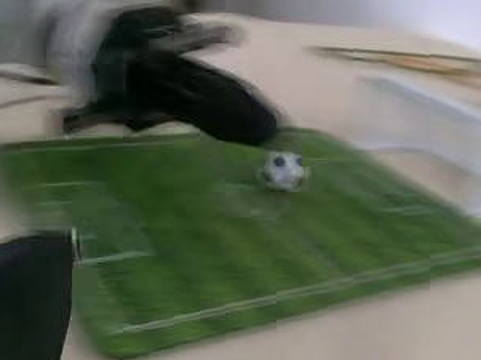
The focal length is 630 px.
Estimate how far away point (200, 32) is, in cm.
34.9
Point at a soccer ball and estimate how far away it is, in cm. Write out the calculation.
Position in the image: (285, 173)
Edge pixels: (261, 172), (307, 172)
Apparent size = 307 - 261 = 46 px
Real size ~ 2.8 cm
Depth = focal length * real size / apparent size = 630 * 2.8 / 46 = 38.3 cm
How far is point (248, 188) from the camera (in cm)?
35.6
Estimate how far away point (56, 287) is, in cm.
9.3
